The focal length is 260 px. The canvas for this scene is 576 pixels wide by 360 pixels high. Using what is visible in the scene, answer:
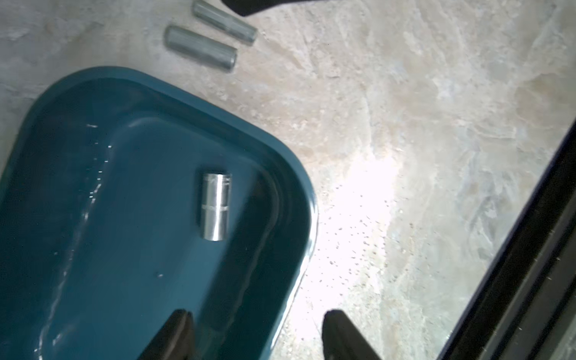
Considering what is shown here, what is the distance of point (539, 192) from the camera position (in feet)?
0.803

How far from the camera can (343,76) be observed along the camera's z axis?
8.05 inches

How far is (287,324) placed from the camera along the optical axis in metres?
0.217

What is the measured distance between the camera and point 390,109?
215 mm

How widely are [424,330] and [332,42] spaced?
238 mm

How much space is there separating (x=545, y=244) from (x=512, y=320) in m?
0.066

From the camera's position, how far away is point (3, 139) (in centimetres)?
17.0

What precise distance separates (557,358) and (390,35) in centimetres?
28.9

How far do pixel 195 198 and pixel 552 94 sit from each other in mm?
305

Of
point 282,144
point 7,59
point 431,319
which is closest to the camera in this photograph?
point 282,144

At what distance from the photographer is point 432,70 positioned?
0.220 m

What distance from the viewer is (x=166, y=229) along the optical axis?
19.0cm

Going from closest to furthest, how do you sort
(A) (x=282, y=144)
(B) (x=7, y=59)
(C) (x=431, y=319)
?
1. (A) (x=282, y=144)
2. (B) (x=7, y=59)
3. (C) (x=431, y=319)

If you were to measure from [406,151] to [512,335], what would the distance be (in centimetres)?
17.5

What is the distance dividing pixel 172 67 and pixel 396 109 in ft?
0.583

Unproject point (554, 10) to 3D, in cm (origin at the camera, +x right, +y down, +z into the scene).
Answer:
(21.2, -12.9, 23.3)

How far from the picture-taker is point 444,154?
0.229 meters

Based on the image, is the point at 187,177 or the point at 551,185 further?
the point at 551,185

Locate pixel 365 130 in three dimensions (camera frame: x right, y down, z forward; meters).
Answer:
(0.060, -0.037, 0.212)

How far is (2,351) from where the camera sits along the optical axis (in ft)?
0.471

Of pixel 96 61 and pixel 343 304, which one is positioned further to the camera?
pixel 343 304

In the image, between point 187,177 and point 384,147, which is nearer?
point 187,177

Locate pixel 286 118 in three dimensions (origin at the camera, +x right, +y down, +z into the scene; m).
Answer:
(-0.002, -0.045, 0.200)
